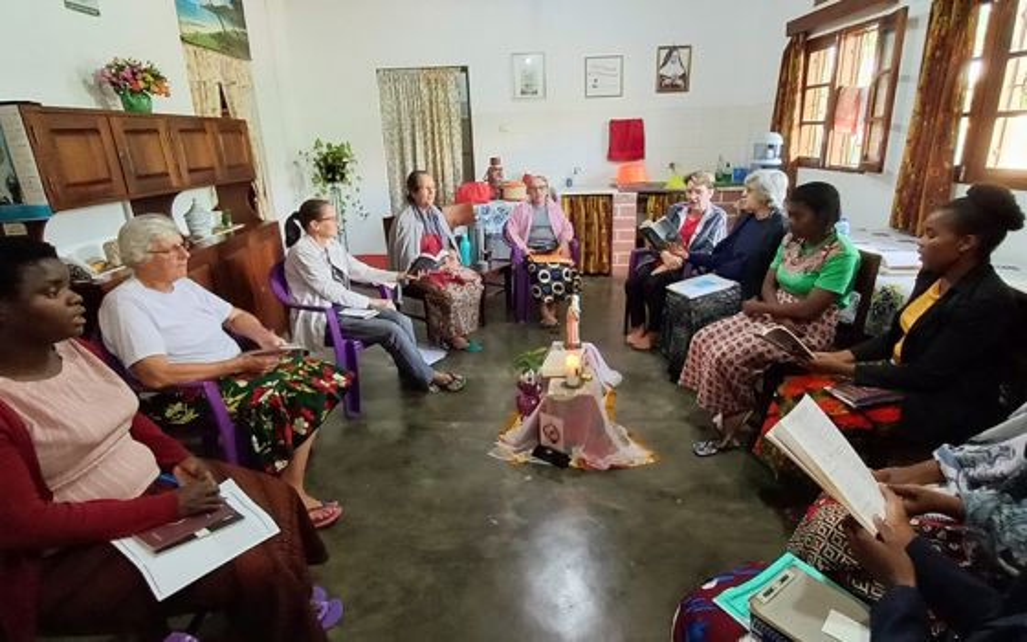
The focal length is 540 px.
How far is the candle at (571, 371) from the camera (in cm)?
233.2
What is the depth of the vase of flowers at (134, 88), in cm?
269.9
